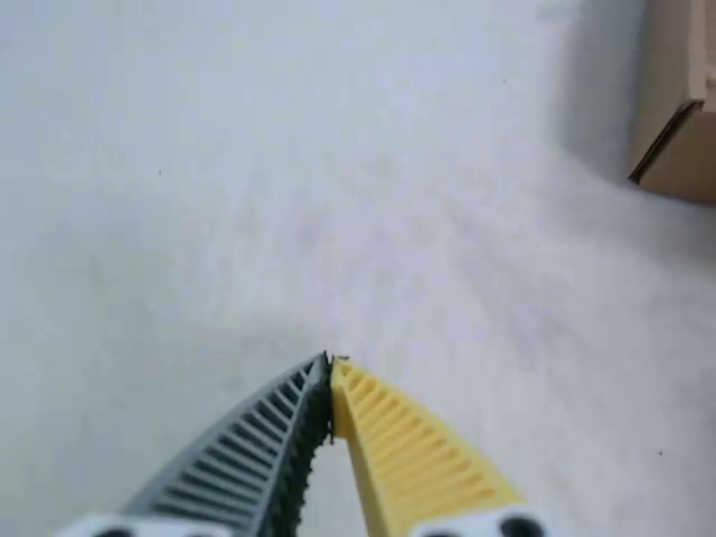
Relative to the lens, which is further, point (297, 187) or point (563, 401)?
point (297, 187)

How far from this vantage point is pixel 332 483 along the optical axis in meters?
0.155

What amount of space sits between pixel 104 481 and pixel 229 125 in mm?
144

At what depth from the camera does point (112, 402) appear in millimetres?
173

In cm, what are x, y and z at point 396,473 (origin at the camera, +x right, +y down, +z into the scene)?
(0.7, 3.6, 9.0)

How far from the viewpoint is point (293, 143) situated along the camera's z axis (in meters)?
0.210

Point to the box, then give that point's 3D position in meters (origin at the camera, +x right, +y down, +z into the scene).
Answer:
(677, 112), at (0.096, -0.048, 0.151)

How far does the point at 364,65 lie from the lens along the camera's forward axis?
224mm

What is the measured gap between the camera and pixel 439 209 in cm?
19.0

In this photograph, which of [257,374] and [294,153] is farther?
[294,153]

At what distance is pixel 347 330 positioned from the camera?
174mm

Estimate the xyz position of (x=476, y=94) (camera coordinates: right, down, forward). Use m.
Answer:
(0.049, -0.074, 0.211)

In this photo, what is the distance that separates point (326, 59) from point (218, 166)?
7.0 centimetres

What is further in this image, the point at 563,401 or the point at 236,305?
the point at 236,305

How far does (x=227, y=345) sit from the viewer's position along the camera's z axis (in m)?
0.177

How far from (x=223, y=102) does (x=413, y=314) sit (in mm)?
129

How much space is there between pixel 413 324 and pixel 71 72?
20.5cm

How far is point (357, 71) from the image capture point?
0.223 metres
